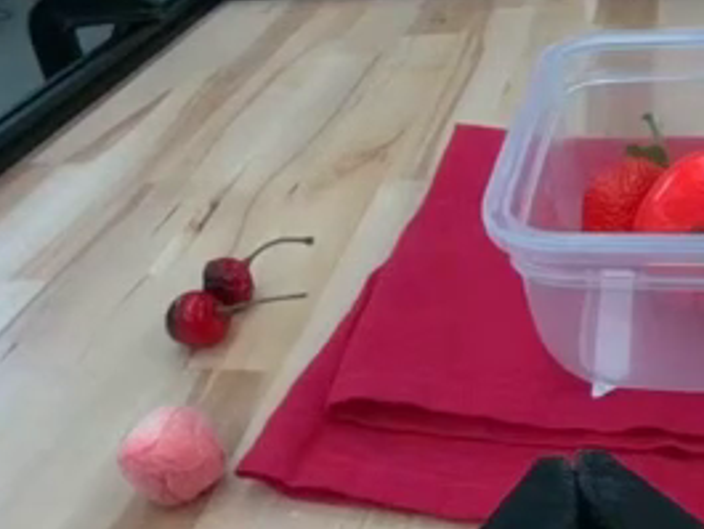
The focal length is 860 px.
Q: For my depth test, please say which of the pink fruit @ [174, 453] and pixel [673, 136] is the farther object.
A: Pixel [673, 136]
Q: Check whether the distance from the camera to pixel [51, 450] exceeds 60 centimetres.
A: No
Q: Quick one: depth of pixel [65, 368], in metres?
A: Approximately 0.359 metres
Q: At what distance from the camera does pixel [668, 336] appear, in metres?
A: Approximately 0.257 metres
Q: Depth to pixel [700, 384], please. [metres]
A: Approximately 0.268 metres
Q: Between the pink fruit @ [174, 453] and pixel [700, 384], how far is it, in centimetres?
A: Approximately 17.0 centimetres
